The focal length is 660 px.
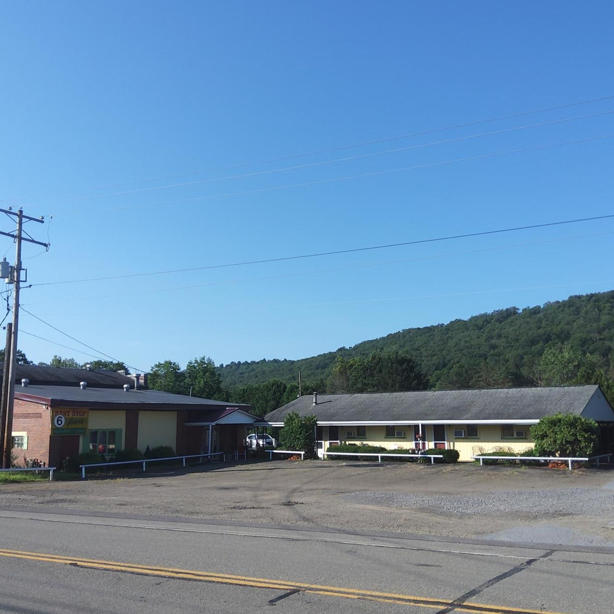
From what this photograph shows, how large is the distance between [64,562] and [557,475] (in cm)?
2389

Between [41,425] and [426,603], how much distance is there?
1108 inches

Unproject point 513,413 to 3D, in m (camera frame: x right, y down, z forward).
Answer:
(11.55, 5.98, 36.61)

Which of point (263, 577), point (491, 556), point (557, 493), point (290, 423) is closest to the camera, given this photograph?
point (263, 577)

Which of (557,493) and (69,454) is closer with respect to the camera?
(557,493)

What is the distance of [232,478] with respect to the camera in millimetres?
28855

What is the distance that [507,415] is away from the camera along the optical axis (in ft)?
120

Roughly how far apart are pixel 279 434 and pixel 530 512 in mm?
28712

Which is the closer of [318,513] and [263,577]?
[263,577]

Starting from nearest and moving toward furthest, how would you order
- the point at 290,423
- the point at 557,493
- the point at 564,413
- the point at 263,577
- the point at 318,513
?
the point at 263,577 < the point at 318,513 < the point at 557,493 < the point at 564,413 < the point at 290,423

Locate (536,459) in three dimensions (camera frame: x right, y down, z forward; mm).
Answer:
(11555, 7654, 32834)

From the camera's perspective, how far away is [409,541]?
1198 cm

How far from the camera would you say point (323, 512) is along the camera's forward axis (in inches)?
669

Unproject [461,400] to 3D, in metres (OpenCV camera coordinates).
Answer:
(9.76, 5.95, 41.43)

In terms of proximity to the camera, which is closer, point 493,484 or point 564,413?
point 493,484

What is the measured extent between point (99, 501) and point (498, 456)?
22.7m

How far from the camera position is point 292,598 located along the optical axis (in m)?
7.45

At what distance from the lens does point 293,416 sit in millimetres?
43678

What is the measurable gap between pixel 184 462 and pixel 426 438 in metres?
14.9

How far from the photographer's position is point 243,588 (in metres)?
7.96

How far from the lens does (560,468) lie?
104ft

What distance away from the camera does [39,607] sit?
715 centimetres

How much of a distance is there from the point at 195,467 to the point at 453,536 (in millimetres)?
24840
